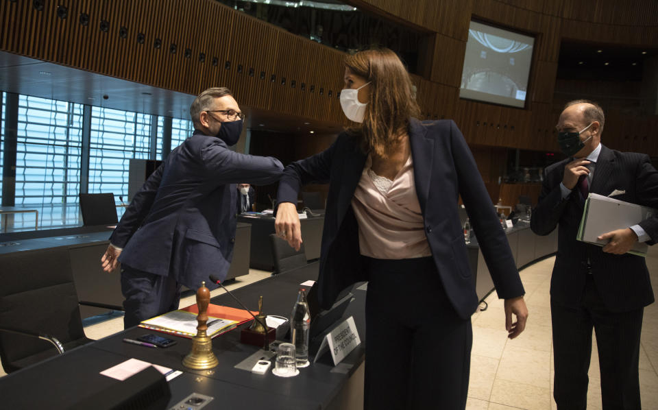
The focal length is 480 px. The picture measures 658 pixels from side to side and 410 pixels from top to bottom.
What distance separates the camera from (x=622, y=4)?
14125 millimetres

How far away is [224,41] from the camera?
7.35 metres

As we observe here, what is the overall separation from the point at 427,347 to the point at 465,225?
4558mm

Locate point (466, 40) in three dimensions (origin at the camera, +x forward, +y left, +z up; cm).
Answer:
(1291, -373, 446)

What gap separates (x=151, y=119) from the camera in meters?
10.6

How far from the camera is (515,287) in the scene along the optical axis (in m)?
1.35

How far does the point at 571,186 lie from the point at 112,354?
194 centimetres

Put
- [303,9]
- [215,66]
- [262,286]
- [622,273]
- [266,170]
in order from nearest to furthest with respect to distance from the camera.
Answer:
[266,170] → [622,273] → [262,286] → [215,66] → [303,9]

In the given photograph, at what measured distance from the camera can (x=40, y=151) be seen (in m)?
8.52

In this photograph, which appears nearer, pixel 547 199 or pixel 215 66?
pixel 547 199

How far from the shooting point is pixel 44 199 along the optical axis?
8766 mm

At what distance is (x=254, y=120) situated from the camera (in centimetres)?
1073

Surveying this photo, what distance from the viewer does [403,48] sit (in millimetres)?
12445

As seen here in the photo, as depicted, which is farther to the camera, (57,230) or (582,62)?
(582,62)

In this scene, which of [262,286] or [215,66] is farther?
[215,66]

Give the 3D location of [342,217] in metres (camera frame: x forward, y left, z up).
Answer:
(1.35, -0.04, -0.04)

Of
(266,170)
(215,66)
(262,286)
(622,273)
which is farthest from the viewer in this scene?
(215,66)

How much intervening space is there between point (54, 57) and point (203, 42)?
2.29m

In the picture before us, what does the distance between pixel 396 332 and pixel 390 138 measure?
1.78 feet

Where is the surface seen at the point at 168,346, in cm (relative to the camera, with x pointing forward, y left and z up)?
(155, 52, -46)

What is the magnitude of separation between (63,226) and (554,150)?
542 inches

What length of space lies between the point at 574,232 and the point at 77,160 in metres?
9.35

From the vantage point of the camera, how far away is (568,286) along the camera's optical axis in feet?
6.93
